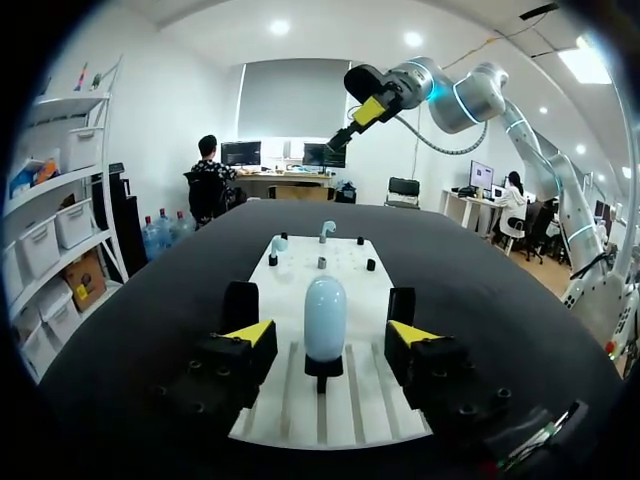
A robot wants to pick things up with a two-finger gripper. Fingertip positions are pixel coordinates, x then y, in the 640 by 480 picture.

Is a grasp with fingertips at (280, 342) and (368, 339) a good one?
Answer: Yes

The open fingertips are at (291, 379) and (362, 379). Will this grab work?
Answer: No

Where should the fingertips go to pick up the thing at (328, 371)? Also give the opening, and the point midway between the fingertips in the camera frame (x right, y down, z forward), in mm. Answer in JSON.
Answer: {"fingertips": [[285, 337], [363, 338]], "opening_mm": 45, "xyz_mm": [-3, 54, 110]}

